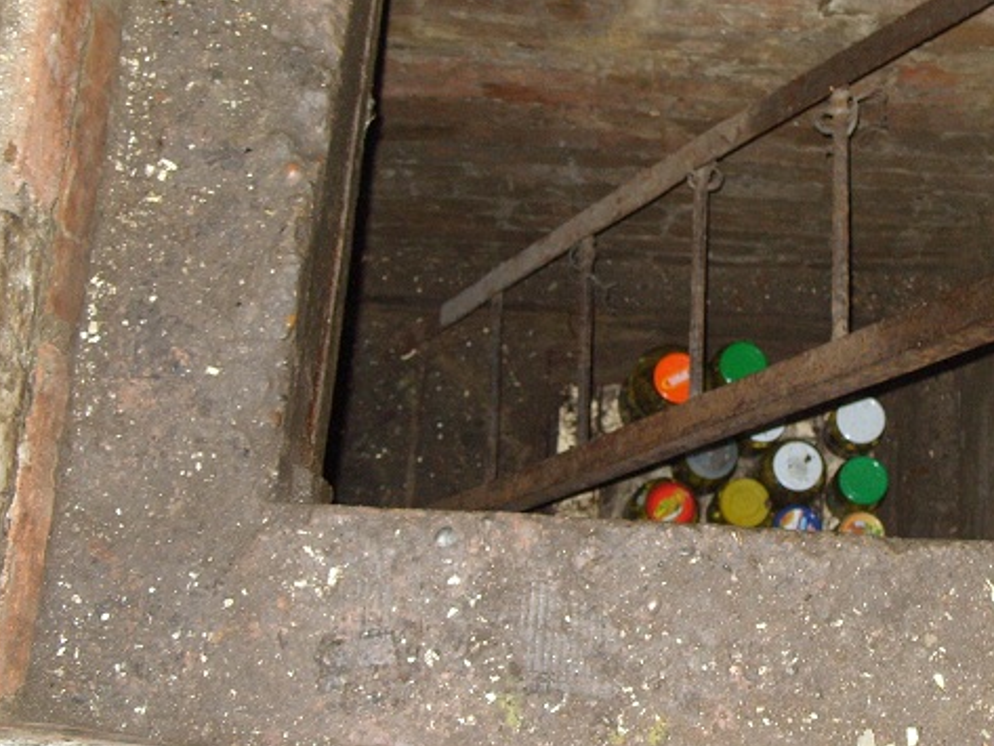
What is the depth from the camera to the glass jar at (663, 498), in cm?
326.3
